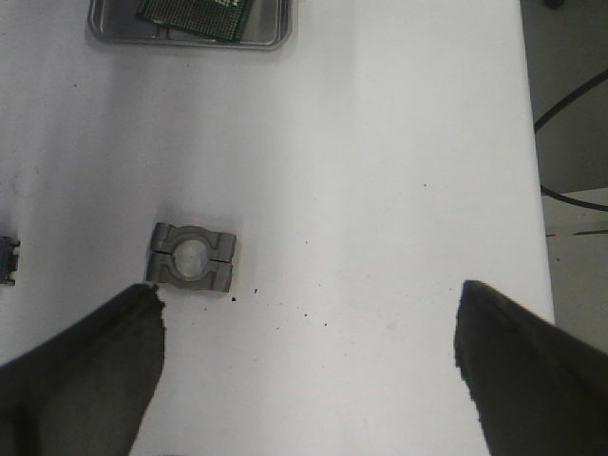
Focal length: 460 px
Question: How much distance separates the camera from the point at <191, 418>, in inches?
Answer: 11.3 in

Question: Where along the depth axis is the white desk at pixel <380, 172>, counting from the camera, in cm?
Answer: 32.7 cm

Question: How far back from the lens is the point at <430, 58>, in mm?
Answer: 349 mm

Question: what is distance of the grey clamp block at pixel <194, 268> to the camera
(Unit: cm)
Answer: 30.2 cm

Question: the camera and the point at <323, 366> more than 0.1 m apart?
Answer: Yes

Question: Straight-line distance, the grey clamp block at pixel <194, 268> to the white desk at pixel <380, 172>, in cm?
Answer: 14.3 cm

